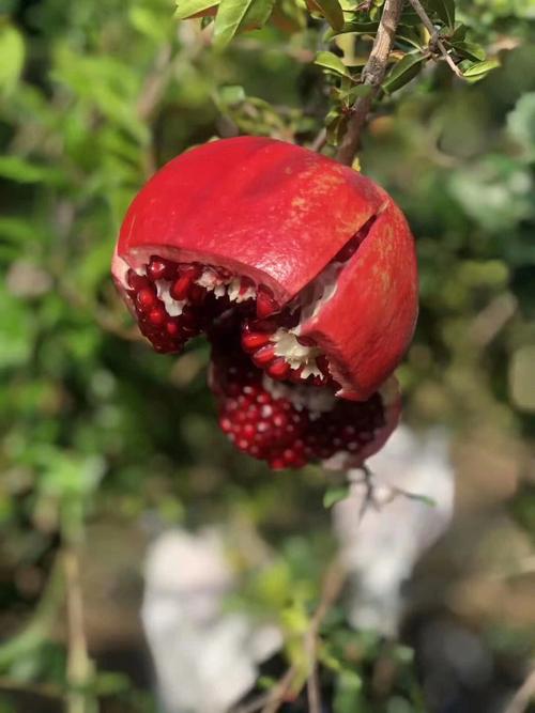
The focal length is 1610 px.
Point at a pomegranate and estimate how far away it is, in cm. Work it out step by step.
Position in the image: (276, 294)
Endpoints: (186, 153), (376, 448)
Size in the image = √((376 − 186)² + (448 − 153)²) = 351 px
Real size ≈ 10.0 cm
Depth = focal length × real size / size in the image = 1610 × 10.0 / 351 = 45.9 cm
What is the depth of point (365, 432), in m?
0.537
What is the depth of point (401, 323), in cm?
46.0
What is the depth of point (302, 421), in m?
0.539
